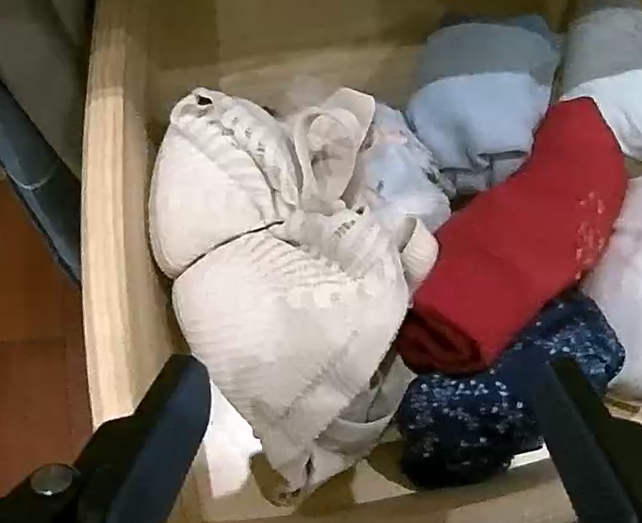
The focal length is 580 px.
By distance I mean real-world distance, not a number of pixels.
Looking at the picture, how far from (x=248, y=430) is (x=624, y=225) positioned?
17.8cm

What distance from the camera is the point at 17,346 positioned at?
1.850 ft

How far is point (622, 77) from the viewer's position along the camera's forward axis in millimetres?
243

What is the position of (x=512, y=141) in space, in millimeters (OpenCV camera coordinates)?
(79, -49, 225)

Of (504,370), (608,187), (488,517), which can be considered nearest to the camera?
(488,517)

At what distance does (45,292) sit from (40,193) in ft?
1.211

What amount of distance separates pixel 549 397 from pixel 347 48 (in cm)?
23.7

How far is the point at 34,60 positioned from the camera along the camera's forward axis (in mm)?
190

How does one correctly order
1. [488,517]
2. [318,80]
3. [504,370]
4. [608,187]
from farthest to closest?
[318,80]
[608,187]
[504,370]
[488,517]

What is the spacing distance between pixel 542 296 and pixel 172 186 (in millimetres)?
137

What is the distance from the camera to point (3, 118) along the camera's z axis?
0.648ft

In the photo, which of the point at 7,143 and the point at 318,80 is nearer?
the point at 7,143

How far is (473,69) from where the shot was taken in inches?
9.45

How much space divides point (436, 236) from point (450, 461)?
81 millimetres

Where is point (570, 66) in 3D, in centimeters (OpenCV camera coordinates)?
(12.2, -9.4, 25.3)

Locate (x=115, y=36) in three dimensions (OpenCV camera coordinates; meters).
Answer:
(-0.083, -0.087, 0.207)

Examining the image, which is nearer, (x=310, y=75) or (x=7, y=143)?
(x=7, y=143)

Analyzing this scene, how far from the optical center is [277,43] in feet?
0.956

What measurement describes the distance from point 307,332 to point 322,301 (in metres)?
0.011

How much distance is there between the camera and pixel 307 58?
290 mm

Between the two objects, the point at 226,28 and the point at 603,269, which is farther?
the point at 226,28

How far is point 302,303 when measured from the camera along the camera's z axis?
7.17 inches

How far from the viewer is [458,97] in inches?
9.20
